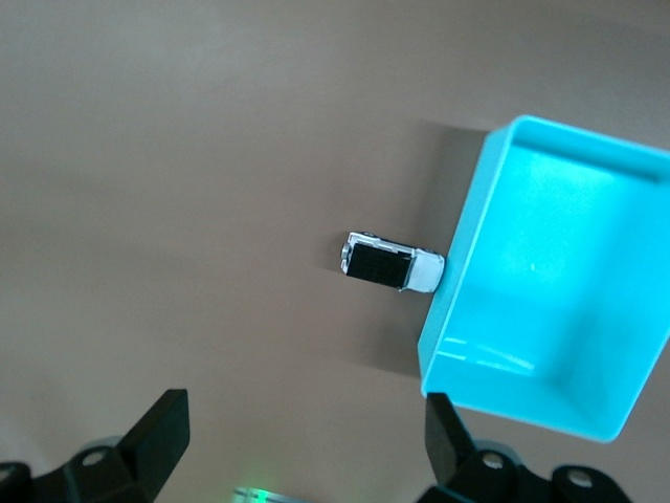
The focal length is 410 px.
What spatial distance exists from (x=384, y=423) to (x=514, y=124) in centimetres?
43.7

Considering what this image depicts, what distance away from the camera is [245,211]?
52.2 centimetres

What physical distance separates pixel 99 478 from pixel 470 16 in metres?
0.528

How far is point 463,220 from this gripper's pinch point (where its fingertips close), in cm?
38.3

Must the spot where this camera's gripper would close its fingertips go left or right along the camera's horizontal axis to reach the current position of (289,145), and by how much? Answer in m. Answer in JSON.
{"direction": "left", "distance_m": 0.049}

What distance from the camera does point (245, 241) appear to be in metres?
0.532

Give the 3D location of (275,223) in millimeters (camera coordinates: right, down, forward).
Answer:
(-80, -38, 525)

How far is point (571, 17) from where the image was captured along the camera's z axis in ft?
1.491

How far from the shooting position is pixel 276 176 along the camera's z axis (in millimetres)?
510

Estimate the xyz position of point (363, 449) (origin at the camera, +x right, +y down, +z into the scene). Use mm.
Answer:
(39, 293, 603)

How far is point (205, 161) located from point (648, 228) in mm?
555

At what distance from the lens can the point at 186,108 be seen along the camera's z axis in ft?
1.619

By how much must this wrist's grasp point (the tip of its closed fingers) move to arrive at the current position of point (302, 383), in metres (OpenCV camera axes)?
(-0.040, 0.126, 0.416)

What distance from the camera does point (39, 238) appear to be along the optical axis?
540mm

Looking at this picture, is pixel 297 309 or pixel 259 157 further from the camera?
pixel 297 309

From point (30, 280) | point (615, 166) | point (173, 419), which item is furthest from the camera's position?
point (30, 280)

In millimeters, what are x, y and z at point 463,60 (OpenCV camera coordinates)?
(147, -225, 469)

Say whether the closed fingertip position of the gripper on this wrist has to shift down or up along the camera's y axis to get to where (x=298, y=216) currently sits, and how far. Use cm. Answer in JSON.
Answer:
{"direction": "up", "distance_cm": 10.7}

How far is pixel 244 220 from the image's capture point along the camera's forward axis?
52.5 centimetres

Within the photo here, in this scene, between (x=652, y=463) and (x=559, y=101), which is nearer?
(x=559, y=101)

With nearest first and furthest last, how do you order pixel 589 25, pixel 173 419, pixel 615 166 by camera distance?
pixel 173 419 → pixel 589 25 → pixel 615 166

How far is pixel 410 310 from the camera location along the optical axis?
54.9 centimetres

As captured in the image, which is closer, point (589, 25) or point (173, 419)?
point (173, 419)

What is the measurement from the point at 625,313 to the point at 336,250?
367 millimetres

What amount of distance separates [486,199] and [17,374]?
0.691 m

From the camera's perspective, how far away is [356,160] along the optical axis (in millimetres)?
503

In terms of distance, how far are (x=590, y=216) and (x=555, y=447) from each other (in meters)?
0.343
